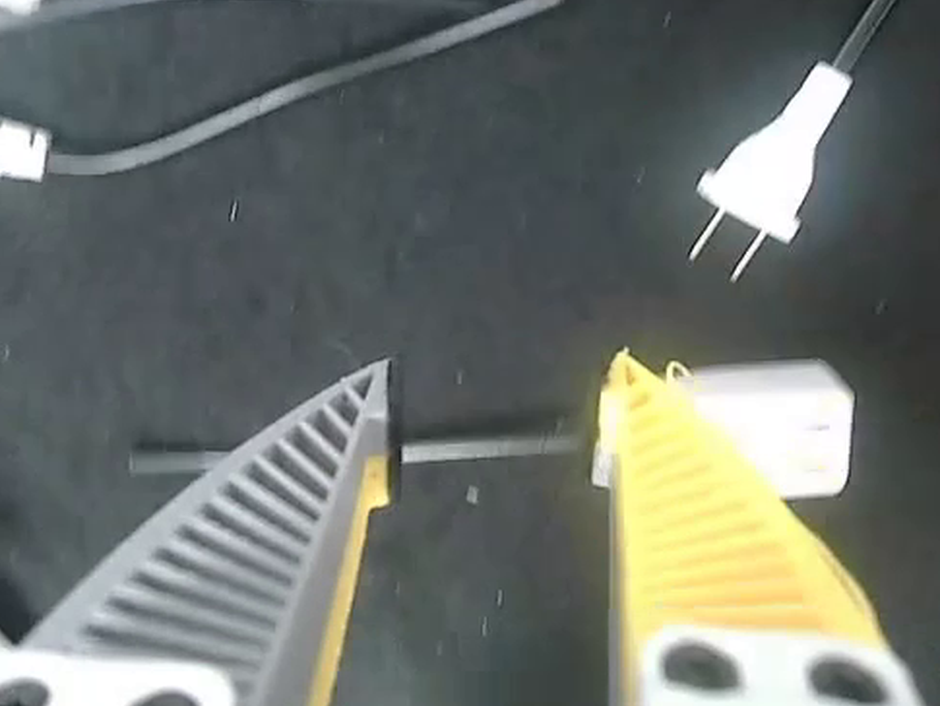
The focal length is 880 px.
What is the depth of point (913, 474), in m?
0.247
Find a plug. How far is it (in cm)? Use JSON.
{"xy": [764, 179], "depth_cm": 21.9}
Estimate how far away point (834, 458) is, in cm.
22.5
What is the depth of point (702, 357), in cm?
23.5
